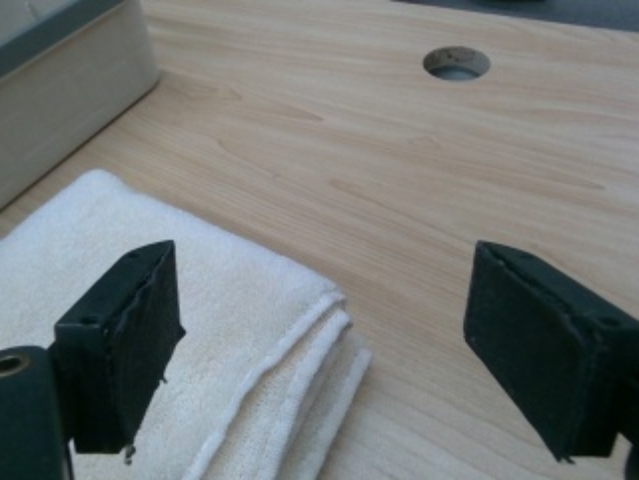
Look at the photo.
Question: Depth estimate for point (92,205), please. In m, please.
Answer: Roughly 0.187 meters.

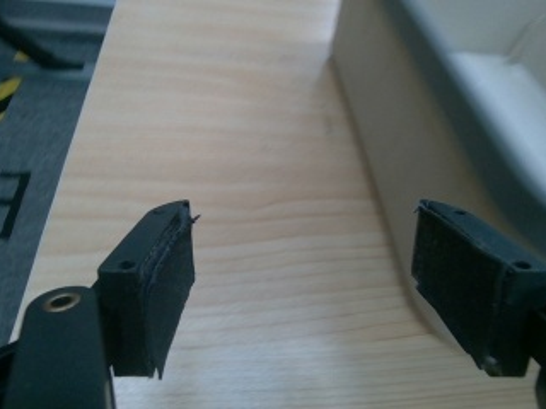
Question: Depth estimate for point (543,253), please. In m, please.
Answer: Roughly 0.099 meters.

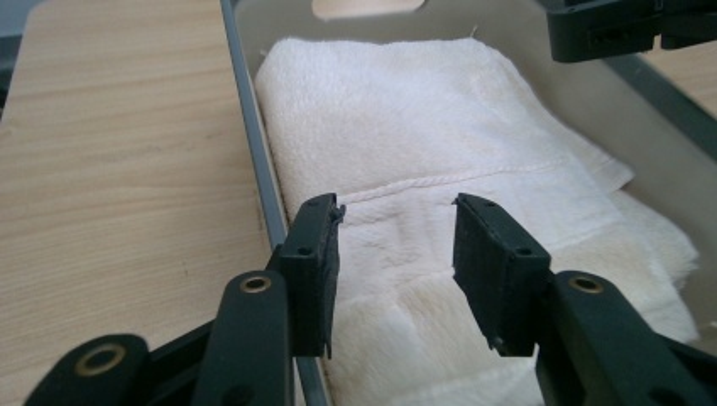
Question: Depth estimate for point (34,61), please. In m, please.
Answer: Roughly 0.287 meters.

